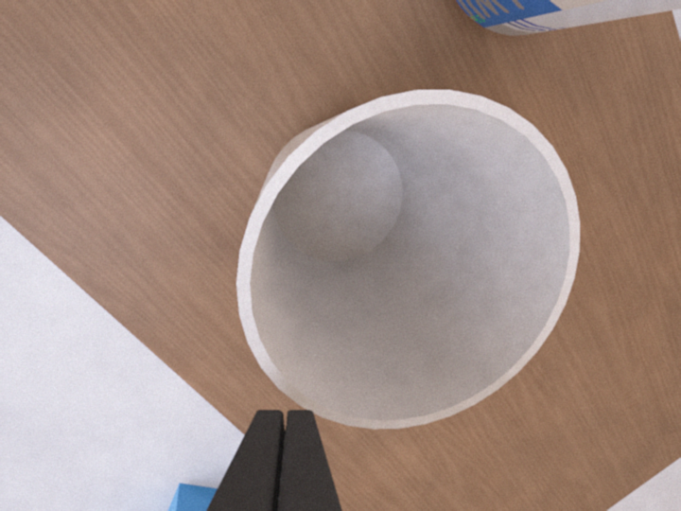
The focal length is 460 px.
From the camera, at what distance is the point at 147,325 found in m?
0.21

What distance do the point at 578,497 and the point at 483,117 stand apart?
1.032 ft

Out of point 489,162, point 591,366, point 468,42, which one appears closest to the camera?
point 489,162

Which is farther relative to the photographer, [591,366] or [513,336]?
[591,366]

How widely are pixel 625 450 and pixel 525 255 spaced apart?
0.26 m

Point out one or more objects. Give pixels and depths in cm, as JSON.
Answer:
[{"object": "cup", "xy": [407, 258], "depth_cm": 19.4}]

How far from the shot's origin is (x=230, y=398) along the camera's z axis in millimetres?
229

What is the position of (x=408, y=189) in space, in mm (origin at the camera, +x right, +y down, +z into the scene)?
(30, -29, 203)

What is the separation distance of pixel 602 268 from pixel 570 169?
2.48 inches

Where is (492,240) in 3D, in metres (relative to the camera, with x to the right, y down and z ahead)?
(0.051, -0.005, 0.155)

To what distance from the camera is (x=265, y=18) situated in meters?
0.18

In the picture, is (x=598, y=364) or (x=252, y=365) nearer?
(x=252, y=365)

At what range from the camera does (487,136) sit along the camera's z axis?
0.407ft

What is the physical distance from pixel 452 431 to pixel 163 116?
0.738ft

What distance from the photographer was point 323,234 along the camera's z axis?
20.6 cm

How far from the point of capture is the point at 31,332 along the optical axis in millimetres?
198

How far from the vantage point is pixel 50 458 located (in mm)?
220

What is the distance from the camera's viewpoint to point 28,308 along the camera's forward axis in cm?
19.4
